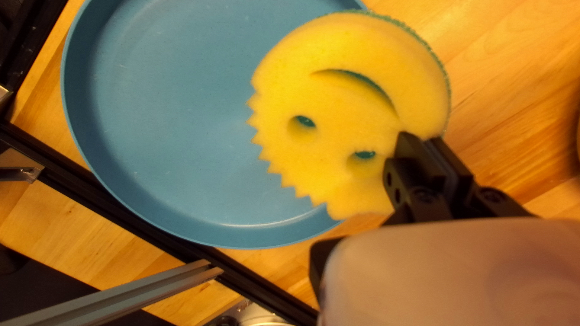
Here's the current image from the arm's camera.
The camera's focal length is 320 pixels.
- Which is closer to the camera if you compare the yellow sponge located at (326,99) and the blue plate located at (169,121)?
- The yellow sponge
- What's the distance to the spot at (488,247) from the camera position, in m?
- 0.072m
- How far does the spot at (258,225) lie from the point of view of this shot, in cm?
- 31.5cm
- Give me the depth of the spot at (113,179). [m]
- 0.274m
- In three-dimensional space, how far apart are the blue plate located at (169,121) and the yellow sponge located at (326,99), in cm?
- 16.6cm
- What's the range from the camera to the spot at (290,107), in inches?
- 5.7in
